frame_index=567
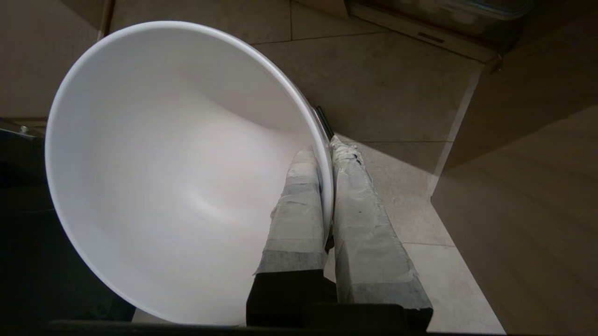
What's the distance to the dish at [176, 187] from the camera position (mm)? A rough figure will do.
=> 166
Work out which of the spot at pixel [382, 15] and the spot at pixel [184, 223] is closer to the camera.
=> spot at pixel [184, 223]
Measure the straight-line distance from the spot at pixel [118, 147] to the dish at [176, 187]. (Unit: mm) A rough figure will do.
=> 35
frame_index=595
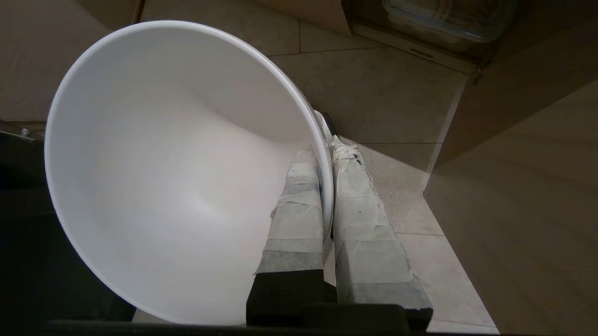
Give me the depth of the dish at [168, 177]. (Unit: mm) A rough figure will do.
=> 166
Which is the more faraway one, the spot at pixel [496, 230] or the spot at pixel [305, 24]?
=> spot at pixel [305, 24]
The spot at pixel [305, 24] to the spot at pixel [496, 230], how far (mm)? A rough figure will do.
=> 929
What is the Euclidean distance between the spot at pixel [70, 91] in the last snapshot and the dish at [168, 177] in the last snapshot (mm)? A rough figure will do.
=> 62
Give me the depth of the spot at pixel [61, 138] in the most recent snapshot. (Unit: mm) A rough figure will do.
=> 126
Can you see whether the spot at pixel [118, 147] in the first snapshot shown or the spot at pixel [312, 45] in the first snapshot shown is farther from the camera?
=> spot at pixel [312, 45] in the first snapshot shown
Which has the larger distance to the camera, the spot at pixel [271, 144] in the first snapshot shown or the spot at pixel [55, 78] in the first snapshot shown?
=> spot at pixel [55, 78] in the first snapshot shown
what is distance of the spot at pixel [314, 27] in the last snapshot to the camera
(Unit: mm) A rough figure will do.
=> 1092
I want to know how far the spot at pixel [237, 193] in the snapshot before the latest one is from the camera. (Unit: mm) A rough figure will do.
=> 171
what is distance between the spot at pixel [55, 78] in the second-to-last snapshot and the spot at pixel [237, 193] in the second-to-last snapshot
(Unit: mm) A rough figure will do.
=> 1267
